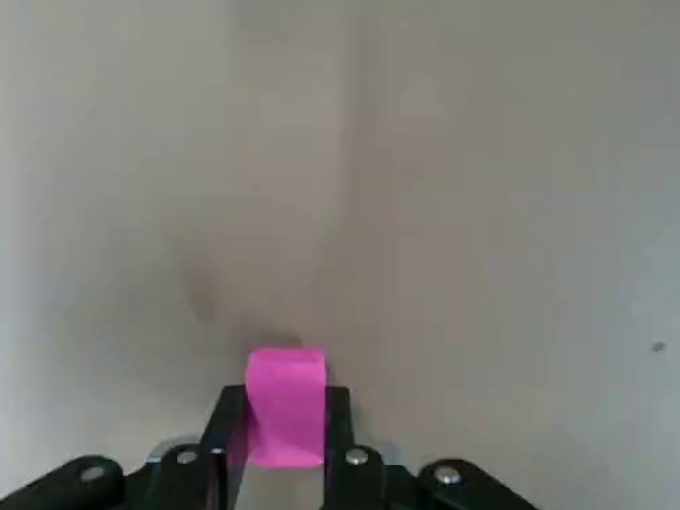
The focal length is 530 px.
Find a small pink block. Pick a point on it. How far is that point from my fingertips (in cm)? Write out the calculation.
Where the fingertips would meet: at (287, 415), depth ≈ 15.6 cm
Small pink block: at (284, 378), depth ≈ 15.0 cm
Ahead = object depth − fingertip depth = 15.0 − 15.6 = -0.6 cm
Right of the fingertips ≈ -0.1 cm
Down from the fingertips ≈ -1.2 cm
Distance = √(ahead² + right² + down²) = √((-0.6)² + (-0.1)² + (-1.2)²) = 1.3 cm
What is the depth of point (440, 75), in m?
0.163
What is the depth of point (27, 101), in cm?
16.2
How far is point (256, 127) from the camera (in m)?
0.164
